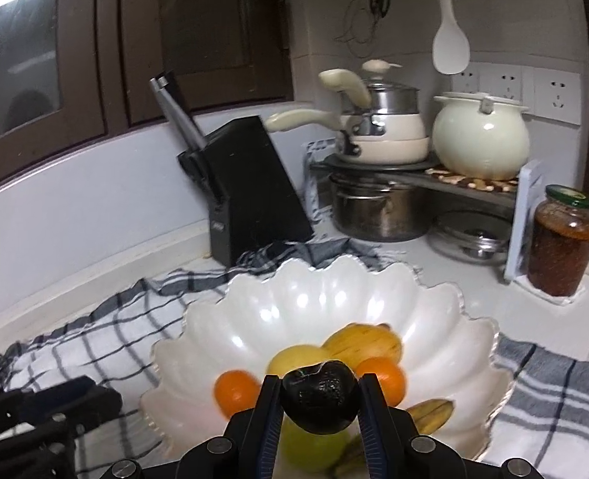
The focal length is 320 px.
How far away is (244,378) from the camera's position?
9.15 inches

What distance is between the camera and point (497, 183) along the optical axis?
1.306 ft

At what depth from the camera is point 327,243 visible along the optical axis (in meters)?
0.486

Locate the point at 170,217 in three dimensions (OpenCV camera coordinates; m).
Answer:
(-0.221, -0.045, 0.550)

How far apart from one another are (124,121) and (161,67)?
0.121 metres

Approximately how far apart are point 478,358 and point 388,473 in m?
0.207

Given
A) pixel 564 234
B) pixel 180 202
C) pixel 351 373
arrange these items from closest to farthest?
pixel 351 373 → pixel 564 234 → pixel 180 202

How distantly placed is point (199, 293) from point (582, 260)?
550 millimetres

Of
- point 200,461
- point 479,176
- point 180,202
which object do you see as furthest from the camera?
point 180,202

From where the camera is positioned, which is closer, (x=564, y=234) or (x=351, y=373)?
(x=351, y=373)

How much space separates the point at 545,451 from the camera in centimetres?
15.8

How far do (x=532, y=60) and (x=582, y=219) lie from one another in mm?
296

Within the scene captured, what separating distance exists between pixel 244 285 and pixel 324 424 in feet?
0.828

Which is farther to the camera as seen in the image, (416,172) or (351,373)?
(416,172)

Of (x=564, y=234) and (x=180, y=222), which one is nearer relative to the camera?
(x=564, y=234)

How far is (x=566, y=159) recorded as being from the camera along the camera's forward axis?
392 millimetres

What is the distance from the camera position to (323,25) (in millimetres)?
592

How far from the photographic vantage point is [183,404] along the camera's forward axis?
22.8cm

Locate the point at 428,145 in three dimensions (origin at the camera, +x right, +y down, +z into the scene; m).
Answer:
(0.229, -0.173, 0.522)

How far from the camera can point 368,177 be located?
0.525 metres

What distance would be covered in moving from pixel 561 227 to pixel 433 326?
0.785ft

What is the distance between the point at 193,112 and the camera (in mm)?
587

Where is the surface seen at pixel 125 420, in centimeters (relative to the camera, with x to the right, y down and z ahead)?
(-17.3, 16.9, 25.4)
